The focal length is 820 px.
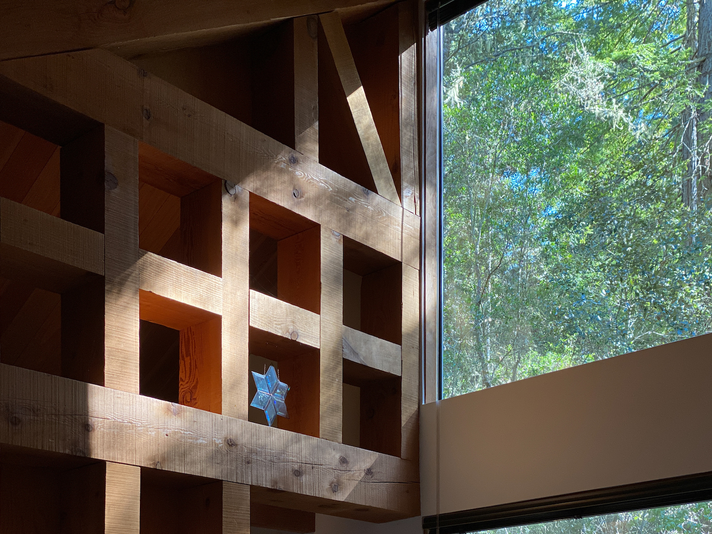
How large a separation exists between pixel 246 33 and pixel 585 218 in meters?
1.67

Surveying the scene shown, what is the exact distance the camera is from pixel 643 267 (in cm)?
326

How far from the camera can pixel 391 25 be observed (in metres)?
4.05

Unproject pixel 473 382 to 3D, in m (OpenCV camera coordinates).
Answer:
(0.52, 0.51, 3.62)

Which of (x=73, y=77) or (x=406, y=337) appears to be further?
(x=406, y=337)

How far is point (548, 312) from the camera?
3496 millimetres

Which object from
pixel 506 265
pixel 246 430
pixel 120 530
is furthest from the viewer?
pixel 506 265

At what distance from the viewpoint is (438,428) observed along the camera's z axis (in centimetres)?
359

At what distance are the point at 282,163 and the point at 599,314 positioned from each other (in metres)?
1.43

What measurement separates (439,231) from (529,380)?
3.00 ft

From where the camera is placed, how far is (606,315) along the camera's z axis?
3318mm

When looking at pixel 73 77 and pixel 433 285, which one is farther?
pixel 433 285

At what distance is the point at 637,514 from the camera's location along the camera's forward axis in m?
2.97

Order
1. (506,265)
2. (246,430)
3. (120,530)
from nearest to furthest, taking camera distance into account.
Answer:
1. (120,530)
2. (246,430)
3. (506,265)

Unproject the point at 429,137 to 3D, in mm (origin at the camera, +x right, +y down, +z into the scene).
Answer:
(357, -631, 3992)

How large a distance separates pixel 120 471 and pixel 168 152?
1109 millimetres

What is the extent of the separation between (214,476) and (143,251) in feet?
2.64

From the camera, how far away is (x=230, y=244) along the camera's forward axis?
3076 millimetres

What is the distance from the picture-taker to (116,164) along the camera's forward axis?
2.72m

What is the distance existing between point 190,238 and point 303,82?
33.9 inches

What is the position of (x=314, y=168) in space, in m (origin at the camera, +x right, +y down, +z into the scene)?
(-0.18, -0.41, 3.46)

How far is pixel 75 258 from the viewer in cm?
256

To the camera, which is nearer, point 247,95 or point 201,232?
point 201,232
